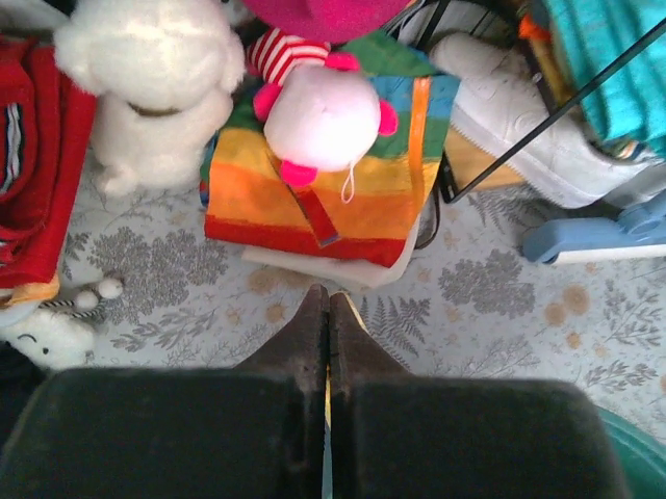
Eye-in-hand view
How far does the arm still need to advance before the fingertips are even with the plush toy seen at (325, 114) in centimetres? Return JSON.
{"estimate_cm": 27.8}
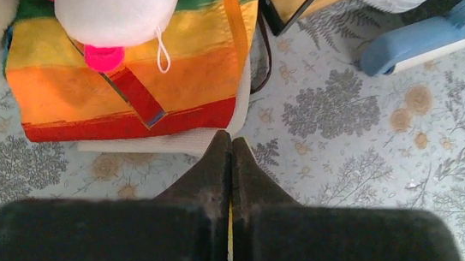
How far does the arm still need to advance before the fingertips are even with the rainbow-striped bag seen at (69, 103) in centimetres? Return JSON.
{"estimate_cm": 12.1}
